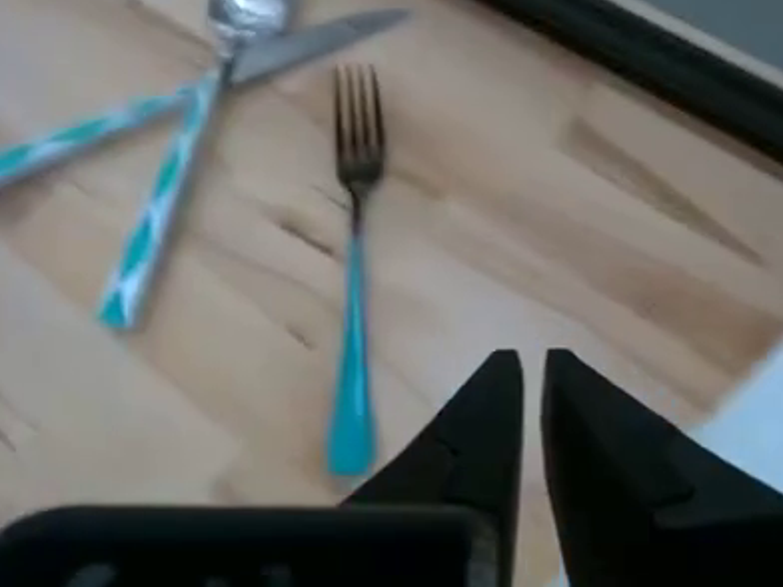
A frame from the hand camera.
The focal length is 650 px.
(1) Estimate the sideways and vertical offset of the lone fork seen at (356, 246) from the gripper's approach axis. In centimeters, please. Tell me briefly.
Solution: You'd move 6.0 centimeters to the left and 3.3 centimeters down.
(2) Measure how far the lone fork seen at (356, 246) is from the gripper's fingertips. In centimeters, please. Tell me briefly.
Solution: My estimate: 17.6 centimeters.
